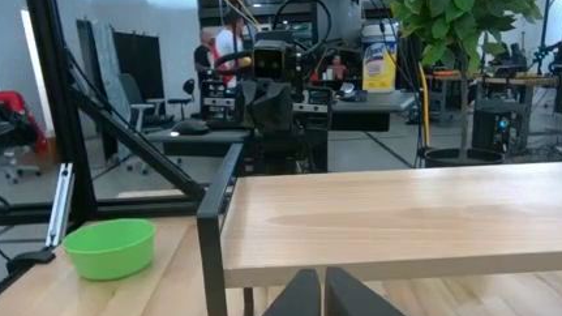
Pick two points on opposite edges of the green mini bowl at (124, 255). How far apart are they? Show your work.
Actual span ~ 10.0 cm
Opposite edges: (71, 257), (153, 243)
Span in the image = sqrt((153 - 71)**2 + (257 - 243)**2) = 83 px
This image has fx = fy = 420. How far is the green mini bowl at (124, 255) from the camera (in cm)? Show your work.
Depth = focal length * actual span / span in the image = 420 * 10.0 / 83 = 50.6 cm
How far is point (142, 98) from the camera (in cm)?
434.8
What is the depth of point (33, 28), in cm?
65.2
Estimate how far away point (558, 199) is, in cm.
30.8
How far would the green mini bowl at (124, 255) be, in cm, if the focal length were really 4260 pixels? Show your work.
Depth = focal length * actual span / span in the image = 4260 * 10.0 / 83 = 513.3 cm
